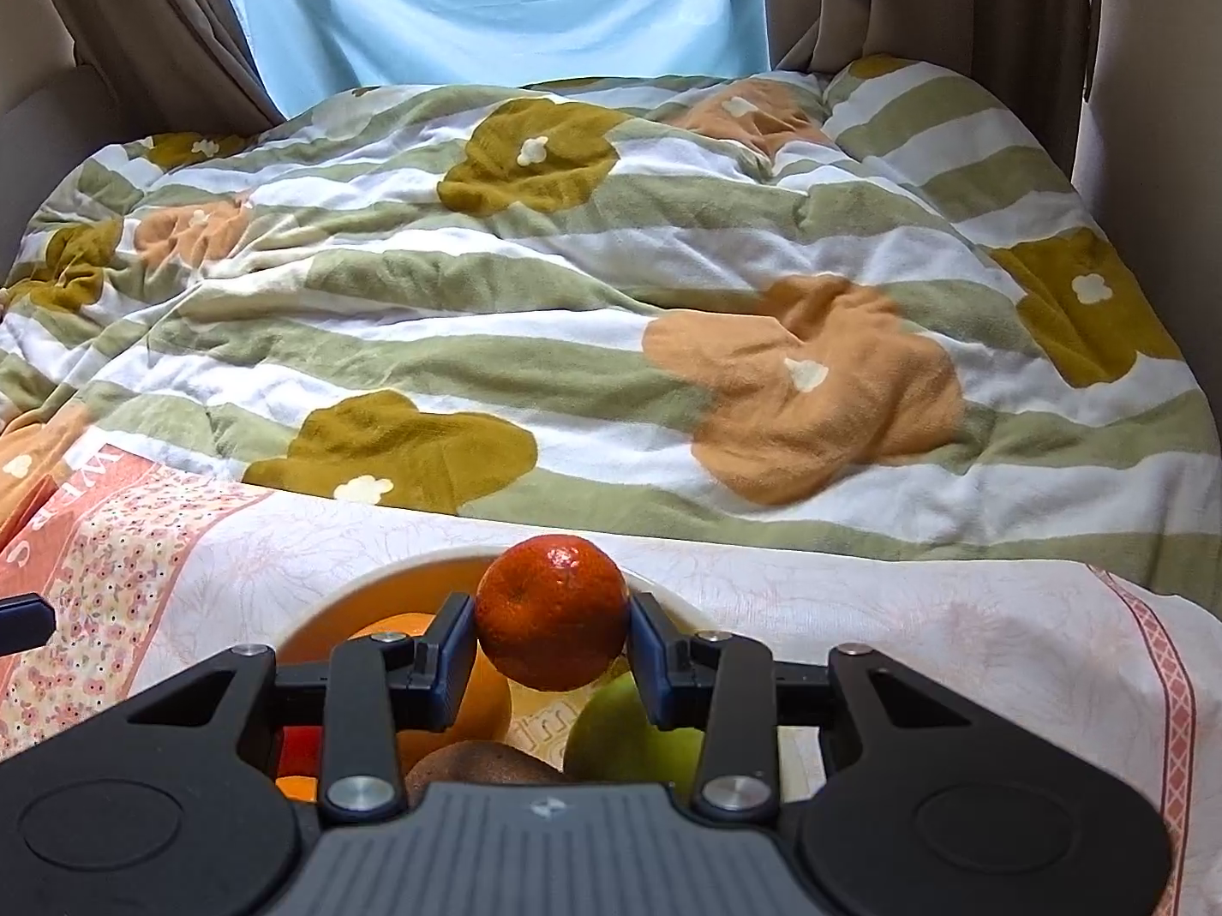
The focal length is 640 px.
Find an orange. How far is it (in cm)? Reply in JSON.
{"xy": [553, 601], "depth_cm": 12.6}
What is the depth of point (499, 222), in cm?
73.2
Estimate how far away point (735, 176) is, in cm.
65.4
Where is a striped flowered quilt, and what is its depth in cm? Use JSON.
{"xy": [786, 310], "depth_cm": 57.4}
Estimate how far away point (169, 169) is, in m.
1.094
